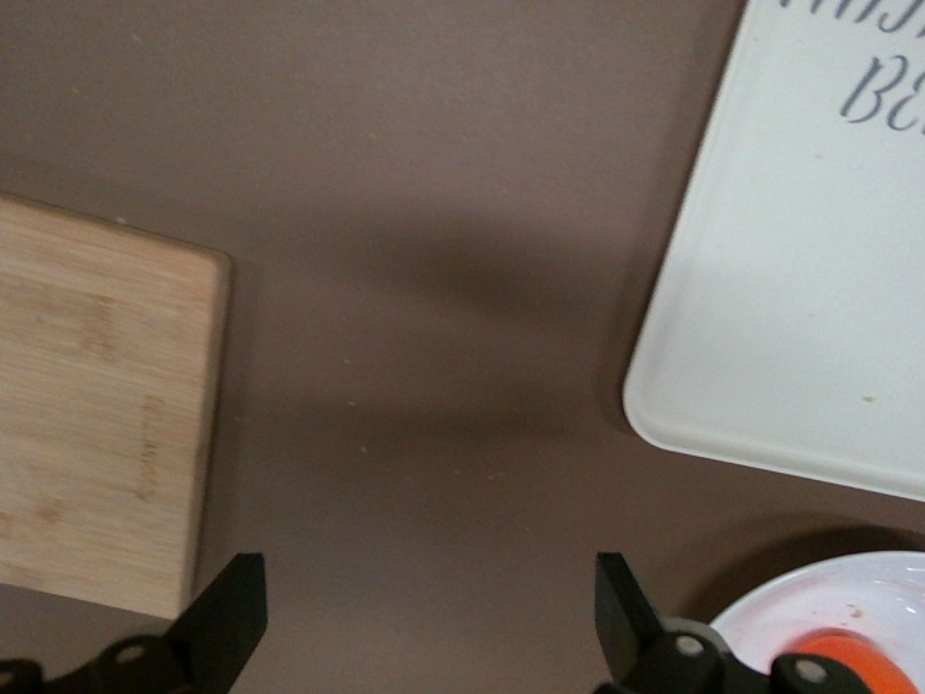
Q: left/right + up/down from the gripper's centerline to the cutting board @ 113,310
(Unit: m) Answer in JSON. Use signs: + is right and down.
A: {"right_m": -0.172, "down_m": -0.073}
Q: What's the camera's distance to the cutting board @ 113,310? (Unit: m) Answer in JSON.
A: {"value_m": 0.287}
